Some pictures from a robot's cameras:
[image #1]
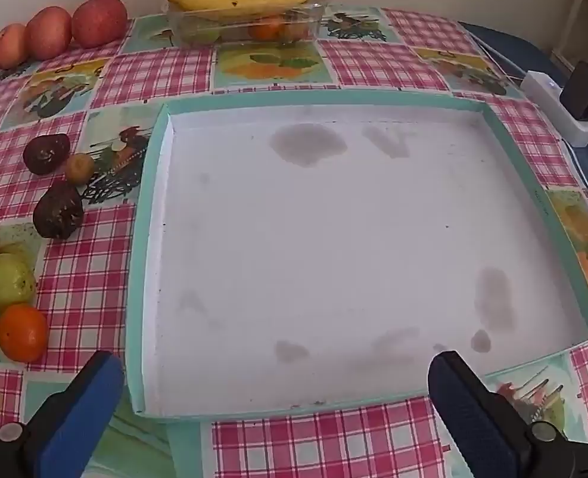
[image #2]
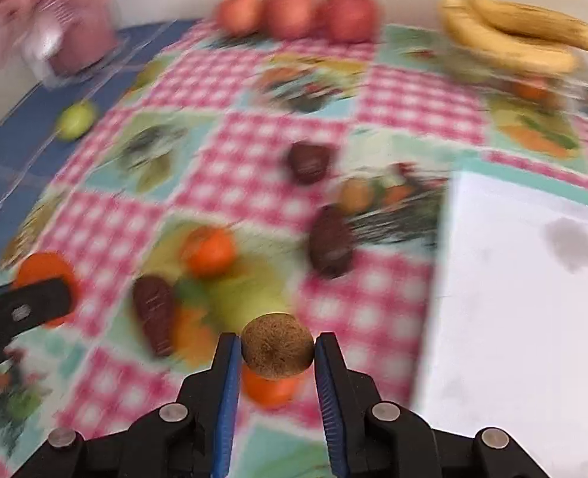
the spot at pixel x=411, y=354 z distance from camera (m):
0.204
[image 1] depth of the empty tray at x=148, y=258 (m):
0.206
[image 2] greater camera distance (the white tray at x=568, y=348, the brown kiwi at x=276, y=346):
white tray
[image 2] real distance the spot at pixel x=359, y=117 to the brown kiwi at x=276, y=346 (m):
0.255
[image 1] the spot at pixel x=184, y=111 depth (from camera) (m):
0.272
